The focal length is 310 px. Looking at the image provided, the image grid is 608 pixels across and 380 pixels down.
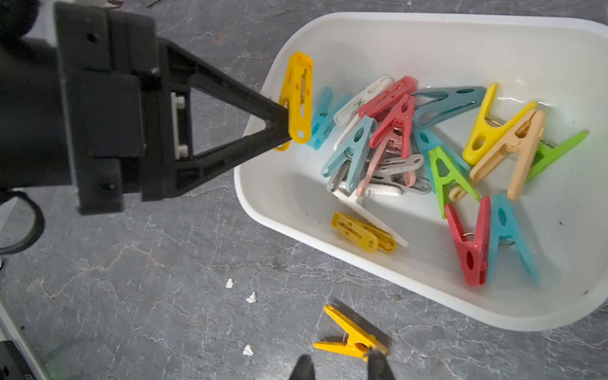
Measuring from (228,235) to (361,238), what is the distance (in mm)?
151

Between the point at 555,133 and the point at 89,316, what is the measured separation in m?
0.50

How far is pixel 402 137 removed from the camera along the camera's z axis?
0.23 m

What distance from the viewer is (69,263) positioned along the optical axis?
445mm

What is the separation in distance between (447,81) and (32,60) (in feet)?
0.81

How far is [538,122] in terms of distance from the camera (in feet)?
0.62

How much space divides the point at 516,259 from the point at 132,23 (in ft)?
0.78

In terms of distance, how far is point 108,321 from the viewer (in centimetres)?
37.5

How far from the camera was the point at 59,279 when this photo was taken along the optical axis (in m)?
0.45

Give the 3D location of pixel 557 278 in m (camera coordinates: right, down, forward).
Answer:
(0.159, 0.052, 0.178)

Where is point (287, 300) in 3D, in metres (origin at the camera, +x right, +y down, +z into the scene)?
(-0.013, 0.090, 0.272)

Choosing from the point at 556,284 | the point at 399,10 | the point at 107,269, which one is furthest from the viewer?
the point at 107,269

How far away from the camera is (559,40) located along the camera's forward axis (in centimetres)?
16.7

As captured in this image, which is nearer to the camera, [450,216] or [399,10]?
[450,216]

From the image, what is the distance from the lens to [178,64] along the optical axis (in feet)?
0.45

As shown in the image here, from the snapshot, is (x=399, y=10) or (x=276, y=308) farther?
(x=399, y=10)

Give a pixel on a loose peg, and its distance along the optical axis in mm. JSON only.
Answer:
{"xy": [353, 340], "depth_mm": 223}

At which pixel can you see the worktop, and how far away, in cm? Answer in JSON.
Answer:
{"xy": [174, 265], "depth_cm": 35.0}

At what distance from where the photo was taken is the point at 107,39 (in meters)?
0.12
